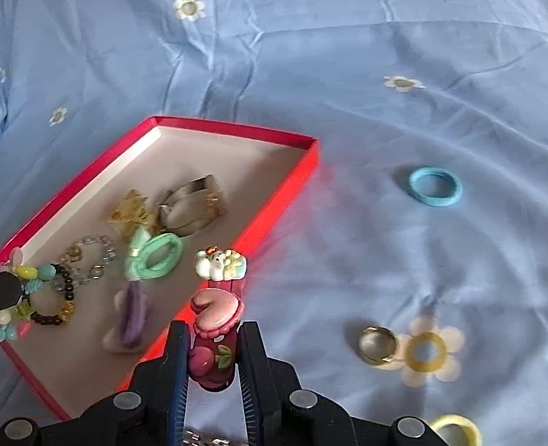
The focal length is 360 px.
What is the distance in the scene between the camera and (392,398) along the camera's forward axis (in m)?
0.162

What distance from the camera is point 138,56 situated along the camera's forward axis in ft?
1.674

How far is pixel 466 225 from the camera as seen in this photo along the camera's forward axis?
0.752ft

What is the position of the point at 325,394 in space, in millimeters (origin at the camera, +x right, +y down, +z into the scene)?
(29, 88, 170)

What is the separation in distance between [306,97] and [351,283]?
0.788 ft

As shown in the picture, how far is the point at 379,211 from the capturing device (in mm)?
259

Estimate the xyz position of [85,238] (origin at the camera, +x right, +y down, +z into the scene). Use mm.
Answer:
(-170, 13, 294)

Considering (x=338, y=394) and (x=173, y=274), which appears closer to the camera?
(x=338, y=394)

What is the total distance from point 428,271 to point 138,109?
0.468 metres

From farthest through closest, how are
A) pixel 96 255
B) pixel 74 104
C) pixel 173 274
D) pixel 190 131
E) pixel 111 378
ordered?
1. pixel 74 104
2. pixel 190 131
3. pixel 96 255
4. pixel 173 274
5. pixel 111 378

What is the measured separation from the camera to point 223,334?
112 mm

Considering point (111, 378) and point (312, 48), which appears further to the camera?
point (312, 48)

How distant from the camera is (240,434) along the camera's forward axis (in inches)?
6.33

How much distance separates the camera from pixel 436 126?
306 mm

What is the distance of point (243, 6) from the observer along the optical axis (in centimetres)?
45.8

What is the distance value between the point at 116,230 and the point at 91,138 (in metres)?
0.277

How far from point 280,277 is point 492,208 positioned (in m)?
0.166

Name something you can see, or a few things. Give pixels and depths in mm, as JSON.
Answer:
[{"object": "pink charm clip", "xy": [214, 334], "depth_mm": 110}]
